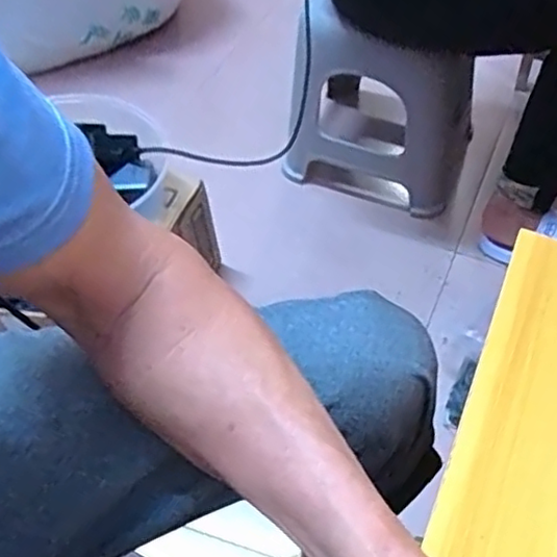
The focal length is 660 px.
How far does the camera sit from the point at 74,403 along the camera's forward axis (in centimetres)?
43.3

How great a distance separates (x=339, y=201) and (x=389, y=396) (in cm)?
89.6

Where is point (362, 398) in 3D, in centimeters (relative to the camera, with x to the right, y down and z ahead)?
(5.3, 7.5, 39.7)

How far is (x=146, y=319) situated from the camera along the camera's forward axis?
1.209 feet

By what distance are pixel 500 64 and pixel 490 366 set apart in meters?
1.25

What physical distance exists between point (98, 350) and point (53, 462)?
0.09 metres

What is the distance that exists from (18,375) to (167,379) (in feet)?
0.47

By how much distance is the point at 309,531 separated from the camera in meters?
0.32

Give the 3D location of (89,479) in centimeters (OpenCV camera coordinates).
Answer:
(-10.9, 12.4, 41.9)

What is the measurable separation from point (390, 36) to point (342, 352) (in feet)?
2.40

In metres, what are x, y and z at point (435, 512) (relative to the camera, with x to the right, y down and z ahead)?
(0.089, 0.134, 0.352)

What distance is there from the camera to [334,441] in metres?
0.34

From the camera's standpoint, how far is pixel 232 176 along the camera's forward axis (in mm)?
1315

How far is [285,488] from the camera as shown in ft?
1.08

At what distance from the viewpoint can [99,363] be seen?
39.6cm

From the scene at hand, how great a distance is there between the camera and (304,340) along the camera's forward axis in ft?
1.36

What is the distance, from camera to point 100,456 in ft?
1.38
